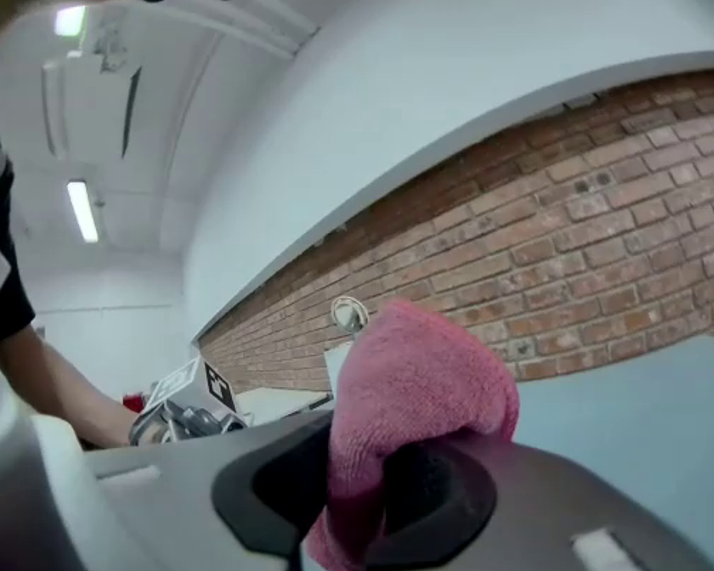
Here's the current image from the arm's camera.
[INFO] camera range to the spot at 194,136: 63.7 in
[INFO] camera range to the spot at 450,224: 23.6 in
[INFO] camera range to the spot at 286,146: 38.4 in
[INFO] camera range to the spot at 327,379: 36.4 in
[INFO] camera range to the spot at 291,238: 35.3 in
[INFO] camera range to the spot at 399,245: 27.9 in
